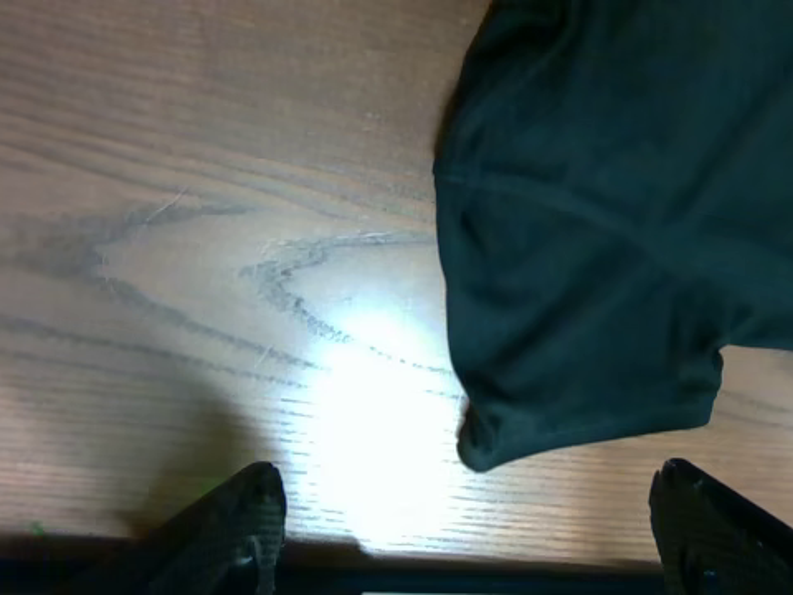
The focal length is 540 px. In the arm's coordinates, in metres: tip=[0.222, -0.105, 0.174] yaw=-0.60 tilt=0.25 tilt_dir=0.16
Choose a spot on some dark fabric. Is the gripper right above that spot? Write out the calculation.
Dark fabric: pixel (714, 167)
Where the gripper would land: (400, 262)
Gap right in the image ≈ 0.165 m
Gap up in the image ≈ 0.047 m
Image right, in the arm's axes = (cos(yaw), sin(yaw)) = (cos(-0.60), sin(-0.60)) = (0.825, -0.565)
Image up, in the arm's axes = (-sin(yaw), cos(yaw)) = (0.565, 0.825)
Move = gap right * image right + gap up * image up = 0.165 * (0.825, -0.565) + 0.047 * (0.565, 0.825) = (0.163, -0.054) m
Target = tip + move = (0.222, -0.105) + (0.163, -0.054) = (0.385, -0.159) m
Length of the move = sqrt(0.163^2 + (-0.054)^2) = 0.172 m
Lined up (within 0.02 m)? 0.172 >= 0.02, so no
